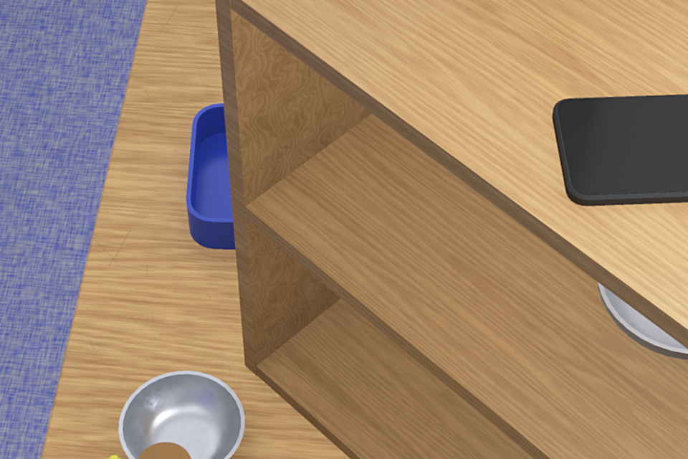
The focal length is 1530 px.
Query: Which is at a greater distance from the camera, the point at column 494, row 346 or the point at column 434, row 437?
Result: the point at column 434, row 437
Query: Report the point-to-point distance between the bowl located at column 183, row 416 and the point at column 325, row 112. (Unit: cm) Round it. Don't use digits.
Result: twenty-eight centimetres
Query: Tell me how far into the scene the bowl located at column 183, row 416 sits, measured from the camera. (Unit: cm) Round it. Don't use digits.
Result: one hundred eighteen centimetres
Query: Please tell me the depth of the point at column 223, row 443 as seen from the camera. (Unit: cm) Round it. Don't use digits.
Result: one hundred seventeen centimetres
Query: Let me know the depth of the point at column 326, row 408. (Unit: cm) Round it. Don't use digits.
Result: one hundred eighteen centimetres
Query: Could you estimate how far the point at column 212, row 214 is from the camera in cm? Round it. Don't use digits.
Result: one hundred thirty-one centimetres
